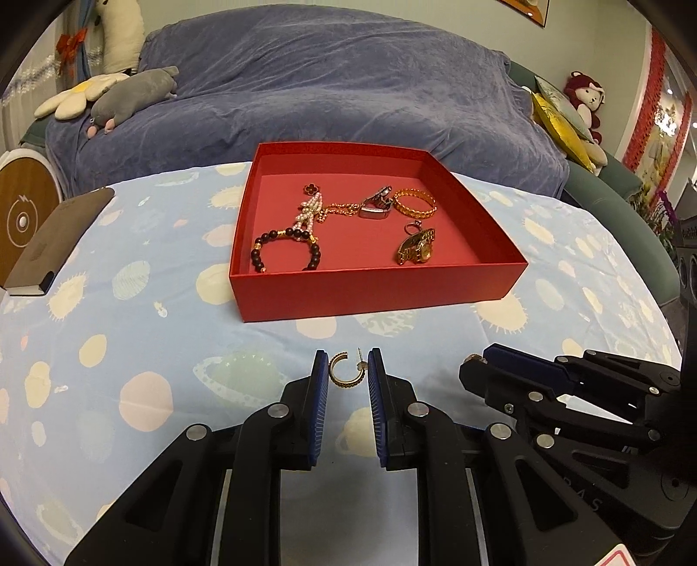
Estimate the camera's range to pixel (405, 284). (in inches) Answer in JSON. -> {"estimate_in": 7.5}
For this image, determine the depth of the blue-grey blanket at pixel (331, 87). (in inches) Answer in JSON. -> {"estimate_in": 32.7}
Find any cloth and give the pixel. Answer in JSON. -> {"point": [131, 348]}
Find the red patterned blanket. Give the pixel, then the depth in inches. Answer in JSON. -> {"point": null, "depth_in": null}
